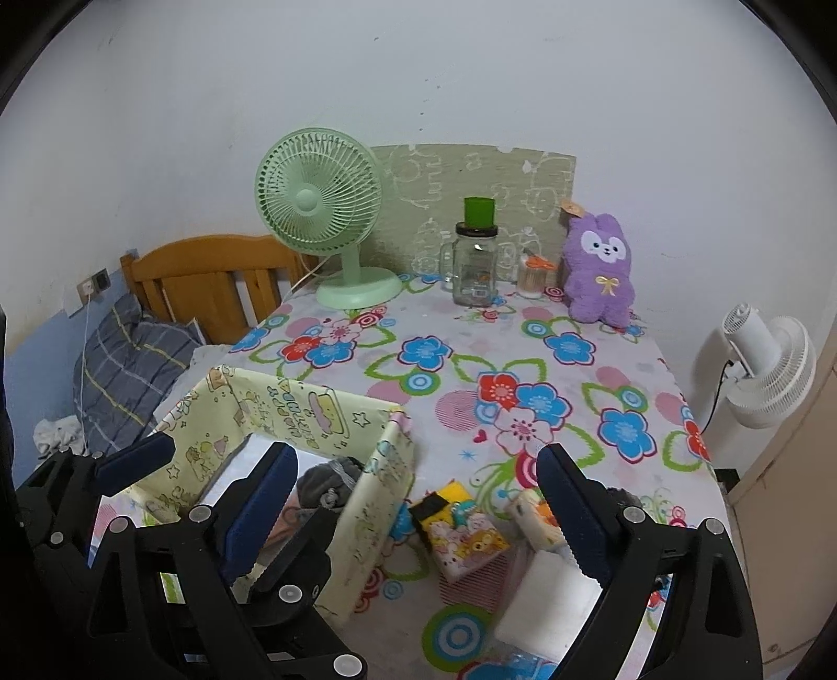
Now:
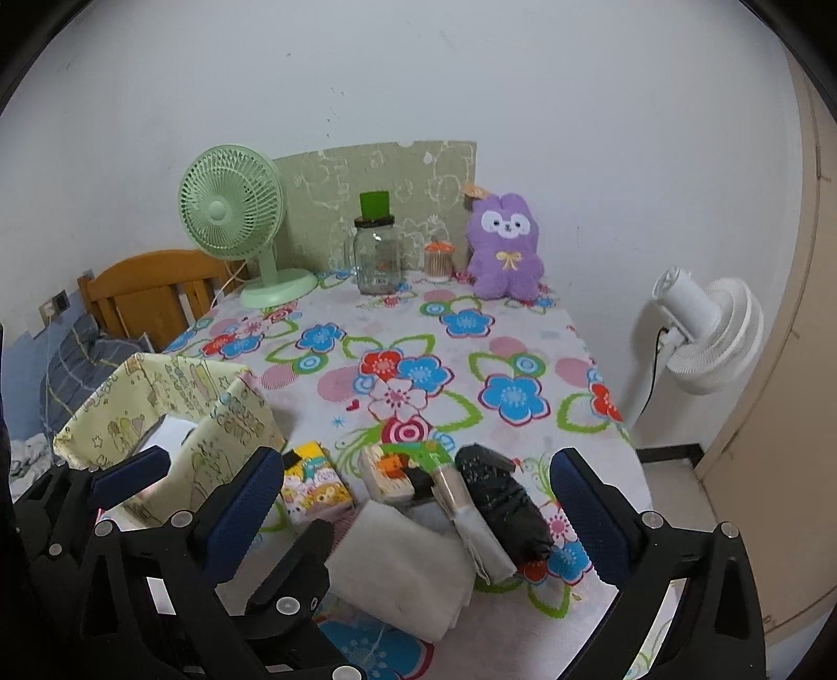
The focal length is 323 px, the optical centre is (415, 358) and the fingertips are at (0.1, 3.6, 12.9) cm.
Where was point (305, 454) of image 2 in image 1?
[451, 497]
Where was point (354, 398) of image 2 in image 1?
[479, 428]
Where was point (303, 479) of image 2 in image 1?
[454, 526]
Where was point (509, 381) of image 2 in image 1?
[620, 415]
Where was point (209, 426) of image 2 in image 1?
[372, 485]
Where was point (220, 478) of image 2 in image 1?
[372, 536]
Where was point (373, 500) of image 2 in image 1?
[540, 549]
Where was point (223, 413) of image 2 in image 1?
[383, 466]
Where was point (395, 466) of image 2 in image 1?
[550, 511]
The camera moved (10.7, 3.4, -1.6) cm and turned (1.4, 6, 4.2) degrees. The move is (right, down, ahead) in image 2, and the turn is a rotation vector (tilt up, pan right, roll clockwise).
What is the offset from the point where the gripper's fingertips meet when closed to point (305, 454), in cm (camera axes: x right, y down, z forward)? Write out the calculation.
In image 1: (451, 497)
Lens distortion: too large to triangulate
Depth by eye ≈ 25.8 cm
Right of the camera ≈ -9.5 cm
Down from the camera ≈ 8.2 cm
Offset = (right, down, depth) - fingertips = (-9.5, 8.2, 25.8) - (0.1, 3.6, 12.9) = (-9.6, 4.6, 12.9) cm
Between the fingers? no
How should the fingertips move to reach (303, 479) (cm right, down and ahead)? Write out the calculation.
In image 1: (454, 526)
Lens distortion: too large to triangulate
Depth by eye ≈ 23.8 cm
Right of the camera ≈ -9.1 cm
Down from the camera ≈ 9.9 cm
Offset = (right, down, depth) - fingertips = (-9.1, 9.9, 23.8) - (0.1, 3.6, 12.9) = (-9.2, 6.3, 10.9) cm
Between the fingers? no
